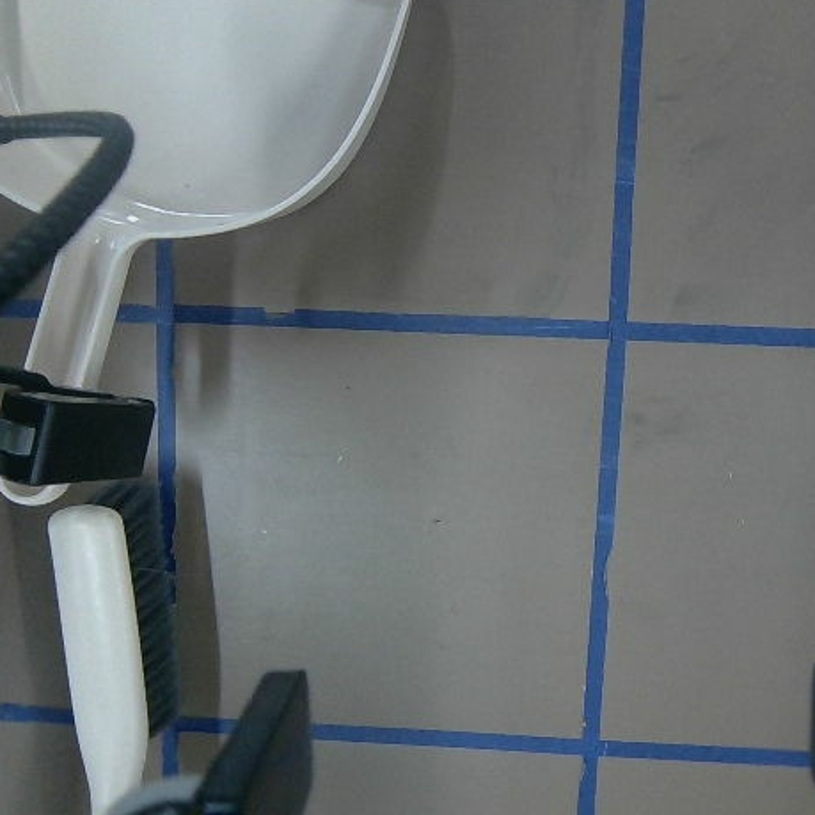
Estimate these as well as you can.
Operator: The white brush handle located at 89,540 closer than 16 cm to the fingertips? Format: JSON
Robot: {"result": false}
